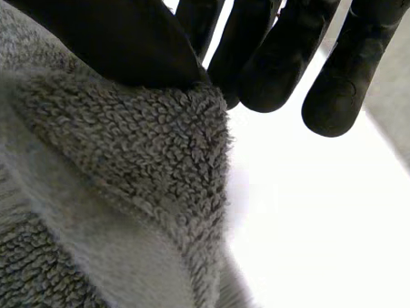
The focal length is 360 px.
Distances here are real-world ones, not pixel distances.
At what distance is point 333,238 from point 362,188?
0.10m

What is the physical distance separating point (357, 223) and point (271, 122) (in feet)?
0.41

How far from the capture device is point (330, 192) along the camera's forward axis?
0.34 metres

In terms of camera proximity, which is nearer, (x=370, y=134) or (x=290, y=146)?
(x=290, y=146)

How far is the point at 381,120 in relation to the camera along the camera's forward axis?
20.37 inches

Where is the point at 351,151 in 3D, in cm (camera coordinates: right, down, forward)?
(17.0, -0.3, 41.0)

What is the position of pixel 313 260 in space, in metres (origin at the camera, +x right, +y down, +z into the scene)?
(0.083, 0.080, 0.273)

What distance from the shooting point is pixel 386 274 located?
32.0 cm

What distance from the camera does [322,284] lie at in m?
0.27

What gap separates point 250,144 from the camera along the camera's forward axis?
0.990 feet

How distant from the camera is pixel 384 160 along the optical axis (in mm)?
457

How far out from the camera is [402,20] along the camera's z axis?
1.550ft

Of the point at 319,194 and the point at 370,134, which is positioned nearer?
the point at 319,194

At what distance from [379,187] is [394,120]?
0.498ft

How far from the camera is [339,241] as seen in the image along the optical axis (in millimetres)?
303

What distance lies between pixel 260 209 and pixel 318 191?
0.08 metres

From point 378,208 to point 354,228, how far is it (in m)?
0.07

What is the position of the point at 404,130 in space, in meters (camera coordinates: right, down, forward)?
(0.285, -0.034, 0.500)

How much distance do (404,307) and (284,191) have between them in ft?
0.50

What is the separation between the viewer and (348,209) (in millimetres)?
339
